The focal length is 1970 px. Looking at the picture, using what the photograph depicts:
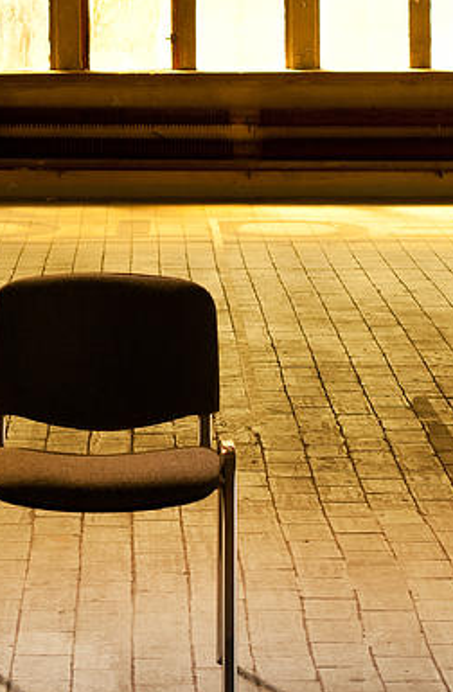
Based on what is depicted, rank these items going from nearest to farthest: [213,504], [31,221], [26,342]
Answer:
[26,342] < [213,504] < [31,221]

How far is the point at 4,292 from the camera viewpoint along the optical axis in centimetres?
473

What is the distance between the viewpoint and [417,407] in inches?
304

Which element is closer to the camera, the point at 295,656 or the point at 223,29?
the point at 295,656

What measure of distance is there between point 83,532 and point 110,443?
47.0 inches

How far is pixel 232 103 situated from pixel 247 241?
97.1 inches

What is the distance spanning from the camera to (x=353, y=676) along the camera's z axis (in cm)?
469

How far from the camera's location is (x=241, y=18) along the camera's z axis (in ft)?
47.8

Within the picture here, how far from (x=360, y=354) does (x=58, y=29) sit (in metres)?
6.44

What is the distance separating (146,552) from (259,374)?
2.61 m

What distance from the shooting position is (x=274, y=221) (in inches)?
527

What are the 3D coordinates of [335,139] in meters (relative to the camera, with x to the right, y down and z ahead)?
(0.80, -1.52, 14.51)

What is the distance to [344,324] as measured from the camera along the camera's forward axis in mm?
9503

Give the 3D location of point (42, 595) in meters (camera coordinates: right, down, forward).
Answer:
(-0.50, 0.67, 5.30)

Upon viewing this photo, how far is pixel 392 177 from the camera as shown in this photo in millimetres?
14666

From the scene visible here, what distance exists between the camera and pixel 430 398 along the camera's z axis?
7.89m

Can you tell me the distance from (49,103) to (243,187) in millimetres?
1568

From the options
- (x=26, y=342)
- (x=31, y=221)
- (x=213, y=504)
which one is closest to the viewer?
(x=26, y=342)

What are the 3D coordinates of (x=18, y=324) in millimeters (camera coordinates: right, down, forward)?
(-506, -52, 4781)

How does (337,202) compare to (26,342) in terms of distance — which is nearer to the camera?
(26,342)

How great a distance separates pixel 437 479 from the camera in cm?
663

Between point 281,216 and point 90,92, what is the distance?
1851 mm
